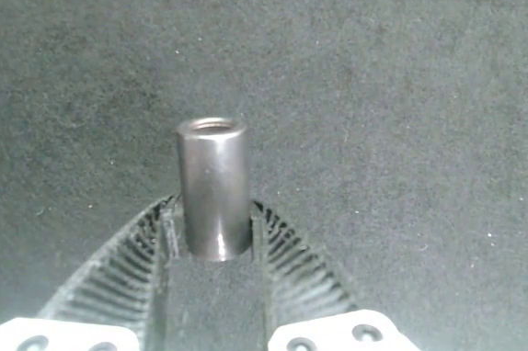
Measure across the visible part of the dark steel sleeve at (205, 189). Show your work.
Physical size ≈ 1.9 cm
Edge pixels: (182, 191), (249, 187)
Size in pixels = √((249 - 182)² + (191 - 187)²) = 67 px
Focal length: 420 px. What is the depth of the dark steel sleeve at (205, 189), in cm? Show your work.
Depth = focal length × physical size / size in pixels = 420 × 1.9 / 67 = 11.9 cm
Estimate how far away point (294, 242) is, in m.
0.105
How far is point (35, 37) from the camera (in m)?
0.173
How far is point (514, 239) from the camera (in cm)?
17.5
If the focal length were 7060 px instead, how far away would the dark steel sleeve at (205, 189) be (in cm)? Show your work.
Depth = focal length × physical size / size in pixels = 7060 × 1.9 / 67 = 200.2 cm
